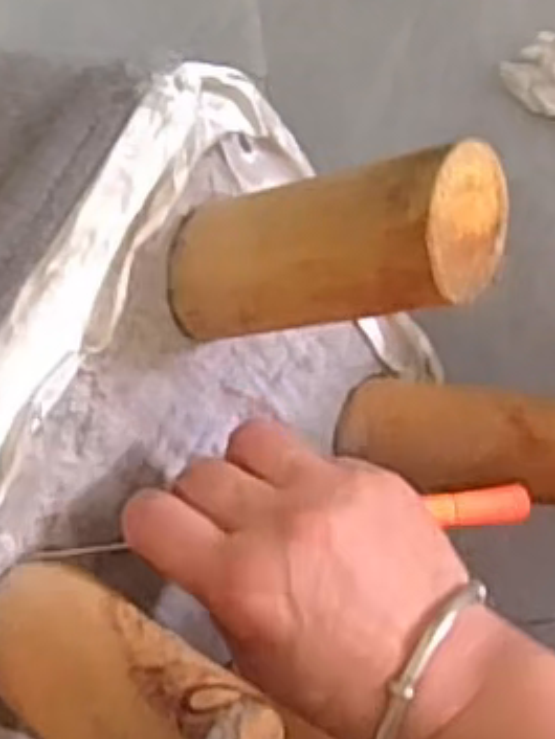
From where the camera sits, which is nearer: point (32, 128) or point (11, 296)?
point (11, 296)

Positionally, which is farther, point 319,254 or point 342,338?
point 342,338

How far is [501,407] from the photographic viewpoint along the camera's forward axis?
0.503 meters

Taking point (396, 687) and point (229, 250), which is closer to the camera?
point (396, 687)

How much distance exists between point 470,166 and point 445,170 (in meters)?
0.012

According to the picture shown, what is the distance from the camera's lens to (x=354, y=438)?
0.528 metres

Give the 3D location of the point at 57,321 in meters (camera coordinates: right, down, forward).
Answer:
(-0.069, -0.015, 0.385)

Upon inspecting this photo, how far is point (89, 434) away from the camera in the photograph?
0.410 metres

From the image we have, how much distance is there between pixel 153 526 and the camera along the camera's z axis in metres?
0.380

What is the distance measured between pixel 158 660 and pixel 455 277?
0.465ft

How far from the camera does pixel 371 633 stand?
1.177ft

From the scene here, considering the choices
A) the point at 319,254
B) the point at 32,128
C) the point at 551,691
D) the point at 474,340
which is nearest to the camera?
the point at 551,691

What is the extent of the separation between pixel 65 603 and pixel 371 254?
13.9cm

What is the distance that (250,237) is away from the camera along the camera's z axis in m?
0.402

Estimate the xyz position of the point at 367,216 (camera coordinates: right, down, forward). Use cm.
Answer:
(2.7, -4.6, 36.8)

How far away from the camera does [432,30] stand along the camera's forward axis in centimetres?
64.2

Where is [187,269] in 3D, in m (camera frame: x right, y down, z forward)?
(-0.031, -0.035, 0.421)

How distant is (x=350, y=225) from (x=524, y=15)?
0.321 meters

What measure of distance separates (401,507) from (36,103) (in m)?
0.191

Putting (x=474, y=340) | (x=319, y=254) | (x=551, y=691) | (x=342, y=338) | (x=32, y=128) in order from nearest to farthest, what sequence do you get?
(x=551, y=691), (x=319, y=254), (x=32, y=128), (x=342, y=338), (x=474, y=340)

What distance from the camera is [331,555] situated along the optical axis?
361mm

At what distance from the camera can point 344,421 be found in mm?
530

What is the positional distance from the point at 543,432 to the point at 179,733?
0.785 feet
